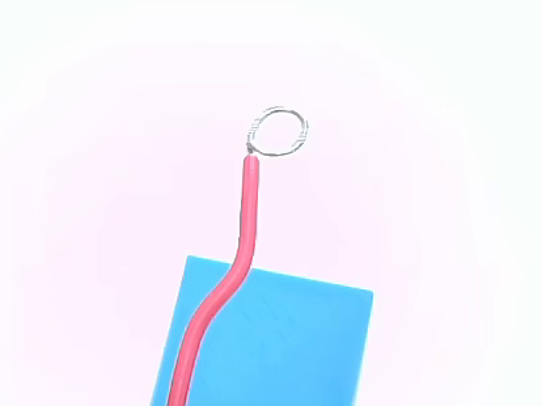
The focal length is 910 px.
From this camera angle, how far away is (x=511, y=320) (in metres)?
0.273

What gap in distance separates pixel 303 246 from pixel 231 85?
0.214ft

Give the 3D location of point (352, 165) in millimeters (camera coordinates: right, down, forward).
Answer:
(27, -12, 298)

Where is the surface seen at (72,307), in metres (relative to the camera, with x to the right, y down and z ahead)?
(-0.063, 0.033, 0.281)

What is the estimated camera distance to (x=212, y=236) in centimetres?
29.0

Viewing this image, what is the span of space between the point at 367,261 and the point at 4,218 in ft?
0.398

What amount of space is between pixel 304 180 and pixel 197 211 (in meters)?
0.036

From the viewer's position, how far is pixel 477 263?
0.281 m

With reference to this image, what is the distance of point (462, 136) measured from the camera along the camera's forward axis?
30.1 cm

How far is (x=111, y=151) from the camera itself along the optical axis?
0.996 feet

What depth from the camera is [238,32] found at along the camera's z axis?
323 mm

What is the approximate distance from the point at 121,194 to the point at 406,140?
9.7cm

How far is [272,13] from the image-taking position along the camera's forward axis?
326 mm

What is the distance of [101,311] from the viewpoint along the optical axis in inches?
11.04

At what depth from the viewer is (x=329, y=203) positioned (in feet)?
0.959

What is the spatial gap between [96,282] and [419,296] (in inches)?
4.02

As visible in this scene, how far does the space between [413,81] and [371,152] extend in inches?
1.30

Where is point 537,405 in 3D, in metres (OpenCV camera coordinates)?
(0.083, 0.061, 0.261)
